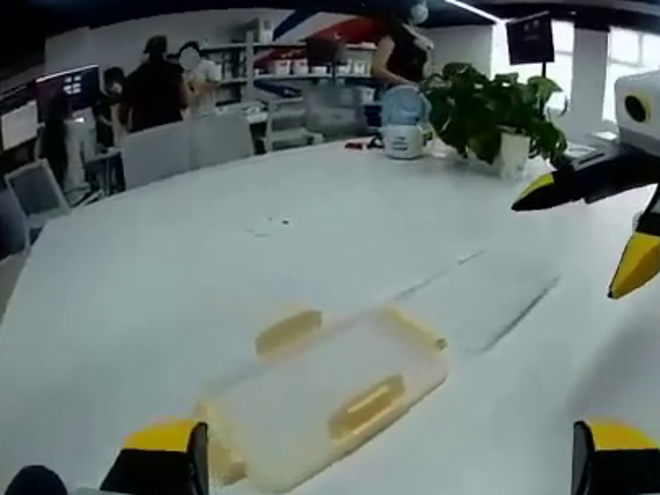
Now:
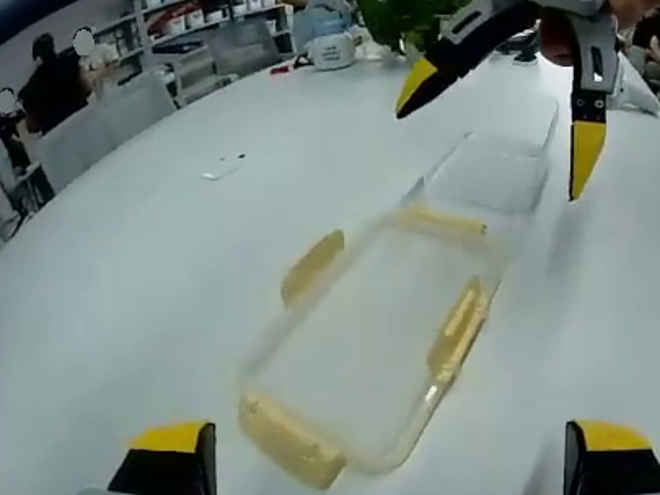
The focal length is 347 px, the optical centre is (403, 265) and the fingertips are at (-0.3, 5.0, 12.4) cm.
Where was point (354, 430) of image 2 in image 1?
[264, 456]
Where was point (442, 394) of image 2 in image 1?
[339, 456]
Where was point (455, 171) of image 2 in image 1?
[443, 289]
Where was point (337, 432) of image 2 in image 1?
[249, 451]
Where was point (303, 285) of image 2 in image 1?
[278, 343]
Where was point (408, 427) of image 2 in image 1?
[299, 468]
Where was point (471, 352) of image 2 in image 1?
[379, 434]
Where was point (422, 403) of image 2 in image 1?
[322, 456]
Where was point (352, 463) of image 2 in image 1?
[251, 477]
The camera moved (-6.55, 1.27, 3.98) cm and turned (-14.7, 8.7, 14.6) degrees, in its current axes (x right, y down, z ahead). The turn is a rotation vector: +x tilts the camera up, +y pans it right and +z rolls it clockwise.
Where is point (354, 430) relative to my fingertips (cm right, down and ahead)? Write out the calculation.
Same point in image 1: (264, 456)
Lens distortion: too large to triangulate
Estimated depth ≈ 15.9 cm
Right of the camera ≈ -2.5 cm
Down from the camera ≈ 8.3 cm
Offset = (right, down, depth) - fingertips = (-2.5, 8.3, 15.9) - (-0.3, 5.0, 12.4) = (-2.2, 3.3, 3.5) cm
Is that point where the fingertips would close? no
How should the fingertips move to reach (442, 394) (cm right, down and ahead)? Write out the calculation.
Same point in image 1: (339, 456)
Lens distortion: large, but it mostly cancels out here
Corrected for the turn = (339, 456) rotated by (14.7, -8.7, -14.6) degrees = (329, 372)
Disparity in x = 329 - 442 = -113 px
Pixels from centre = 329 - 403 = -74 px
Depth = (focal length × move right - pixels from centre × move ahead) / disparity = (347 × (-6.55) - (-74) × 3.98) / (-113) = (-2272.85 - (-294.52)) / (-113) = -1978.33 / (-113) = 17.5 cm
Right of the camera ≈ 2.1 cm
Down from the camera ≈ 6.9 cm
Offset = (right, down, depth) - fingertips = (2.1, 6.9, 17.5) - (-0.3, 5.0, 12.4) = (2.4, 1.9, 5.1) cm
Is that point where the fingertips would close? no
